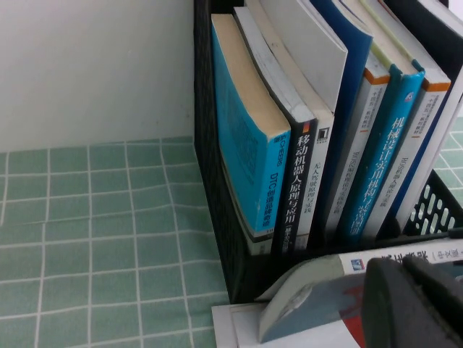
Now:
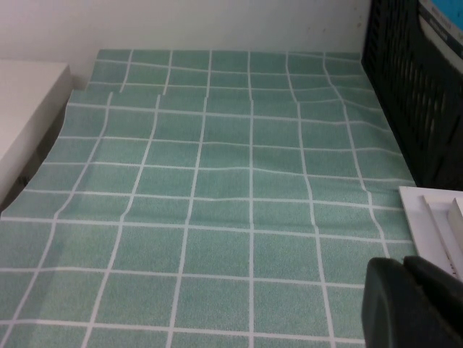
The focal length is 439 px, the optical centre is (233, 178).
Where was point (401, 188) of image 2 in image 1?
[213, 308]
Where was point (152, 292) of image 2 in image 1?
out of view
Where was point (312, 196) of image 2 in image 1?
[143, 330]
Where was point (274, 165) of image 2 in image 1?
[111, 296]
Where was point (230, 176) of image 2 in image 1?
[70, 318]
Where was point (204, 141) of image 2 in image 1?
[45, 276]
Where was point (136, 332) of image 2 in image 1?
out of view
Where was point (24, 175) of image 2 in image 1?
out of view
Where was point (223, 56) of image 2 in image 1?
[62, 154]
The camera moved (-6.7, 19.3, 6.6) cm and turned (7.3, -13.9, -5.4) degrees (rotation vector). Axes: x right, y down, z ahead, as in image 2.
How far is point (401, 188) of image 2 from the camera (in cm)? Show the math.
Same point in image 1: (213, 308)
Lens distortion: small
Corrected for the turn = (213, 308) rotated by (-7.3, 13.9, 5.4) degrees = (306, 377)
Shift in y = 377 - 188 = 189 px
Pixels from centre = 377 - 178 = 199 px
Depth = (focal length * move down - pixels from centre * move ahead) / shift = (439 * 19.3 - 199 * 6.6) / 189 = (8472.7 - 1313.4) / 189 = 7159.3 / 189 = 37.9 cm
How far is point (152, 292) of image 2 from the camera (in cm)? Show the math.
Same point in image 1: out of view, so can't triangulate
Depth by eye: about 30.0 cm
